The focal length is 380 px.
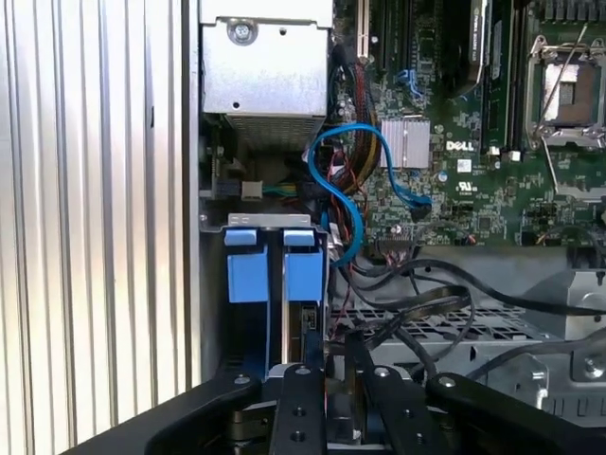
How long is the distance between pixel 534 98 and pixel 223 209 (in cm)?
30.9

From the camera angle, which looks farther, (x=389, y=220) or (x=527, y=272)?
(x=527, y=272)

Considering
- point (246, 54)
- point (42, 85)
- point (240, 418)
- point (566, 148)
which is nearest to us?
point (240, 418)

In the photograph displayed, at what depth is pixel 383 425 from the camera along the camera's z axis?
0.084 meters

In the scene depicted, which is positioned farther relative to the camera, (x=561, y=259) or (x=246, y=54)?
(x=561, y=259)

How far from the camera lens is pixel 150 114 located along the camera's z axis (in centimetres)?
34.1

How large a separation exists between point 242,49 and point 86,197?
9.28 inches

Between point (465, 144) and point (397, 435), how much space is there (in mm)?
322

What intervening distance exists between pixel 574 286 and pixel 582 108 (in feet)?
0.595

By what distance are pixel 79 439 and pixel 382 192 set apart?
1.207 ft

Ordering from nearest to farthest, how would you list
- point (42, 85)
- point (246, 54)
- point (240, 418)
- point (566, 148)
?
point (240, 418)
point (246, 54)
point (42, 85)
point (566, 148)

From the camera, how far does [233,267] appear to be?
20.2cm

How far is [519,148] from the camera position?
334 mm

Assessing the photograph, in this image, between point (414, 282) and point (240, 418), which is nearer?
point (240, 418)

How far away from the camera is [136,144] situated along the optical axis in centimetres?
34.1

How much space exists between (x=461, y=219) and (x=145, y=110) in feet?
1.014

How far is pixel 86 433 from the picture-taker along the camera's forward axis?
0.353 meters

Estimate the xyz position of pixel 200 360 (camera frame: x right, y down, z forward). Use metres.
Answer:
(-0.053, 0.067, 0.196)

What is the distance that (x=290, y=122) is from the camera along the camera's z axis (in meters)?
0.205

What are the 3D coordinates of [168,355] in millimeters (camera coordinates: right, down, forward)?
(-128, 118, 356)

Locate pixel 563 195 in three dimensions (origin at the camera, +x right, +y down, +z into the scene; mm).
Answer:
(252, -36, 358)

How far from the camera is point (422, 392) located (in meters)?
0.095

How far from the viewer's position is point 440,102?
0.339 m
